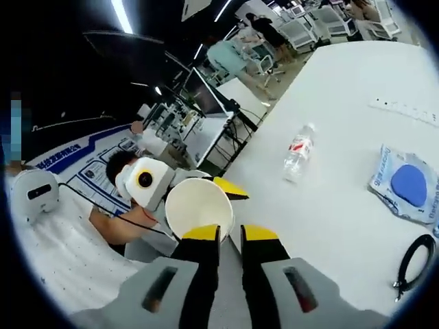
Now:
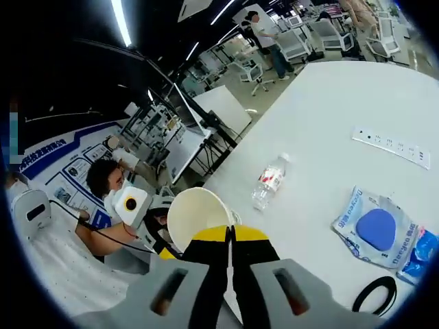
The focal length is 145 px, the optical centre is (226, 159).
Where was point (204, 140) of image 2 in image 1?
[227, 120]
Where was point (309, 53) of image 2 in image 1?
[315, 40]
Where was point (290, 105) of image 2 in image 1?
[307, 84]
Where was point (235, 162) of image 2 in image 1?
[260, 141]
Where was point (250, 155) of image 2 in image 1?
[275, 133]
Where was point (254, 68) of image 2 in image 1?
[263, 60]
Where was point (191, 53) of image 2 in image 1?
[199, 51]
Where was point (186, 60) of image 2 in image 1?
[194, 59]
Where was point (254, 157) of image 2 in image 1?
[279, 134]
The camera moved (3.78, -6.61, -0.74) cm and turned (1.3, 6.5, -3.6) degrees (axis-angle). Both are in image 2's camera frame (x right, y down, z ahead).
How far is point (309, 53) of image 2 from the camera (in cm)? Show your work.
Match in image 1: (315, 40)
Lens distortion: too large to triangulate
Estimated depth ≈ 170.3 cm
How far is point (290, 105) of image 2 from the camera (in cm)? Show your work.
Match in image 1: (307, 84)
Lens distortion: too large to triangulate
Estimated depth ≈ 58.6 cm
